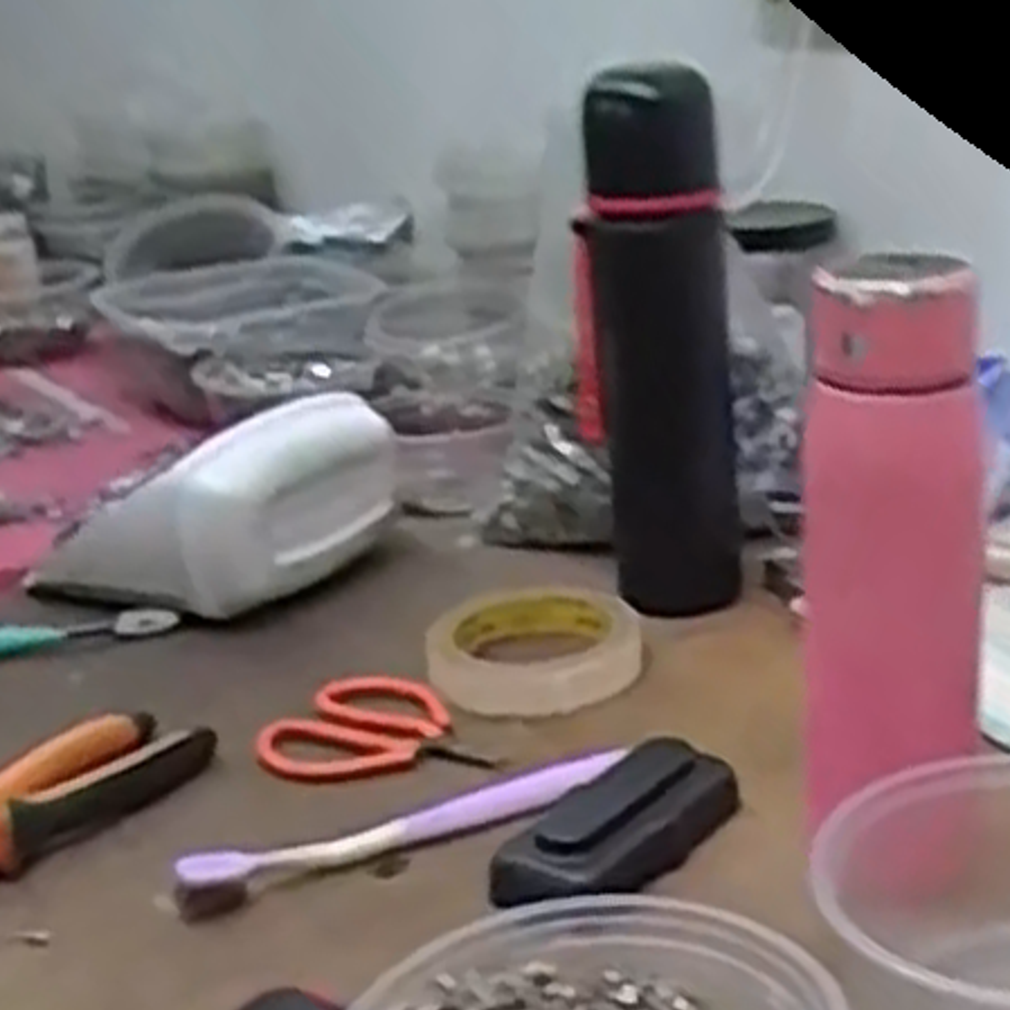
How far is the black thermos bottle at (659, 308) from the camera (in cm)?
83.3
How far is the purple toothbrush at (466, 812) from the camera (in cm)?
65.3
